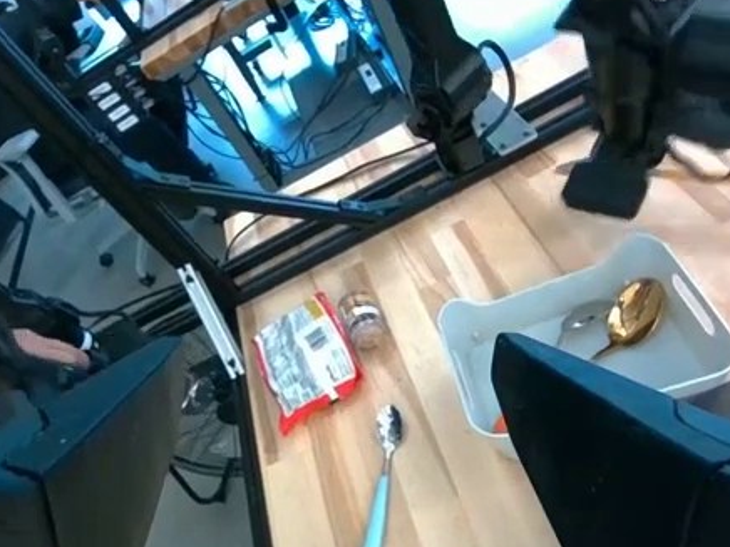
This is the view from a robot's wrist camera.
**Question:** Depth estimate for the point at 633,206, please.
**Answer:** 47.3 cm

**Question:** What's the depth to the point at 173,136?
**Answer:** 187.4 cm

**Question:** distance the point at 399,330 and the point at 275,173
**Answer:** 135.4 cm

**Question:** How far back from the lens is the point at 658,211?
**Answer:** 58.7 cm

**Question:** Who's closer to the camera, the point at 399,330 or the point at 22,460?
**Answer:** the point at 22,460

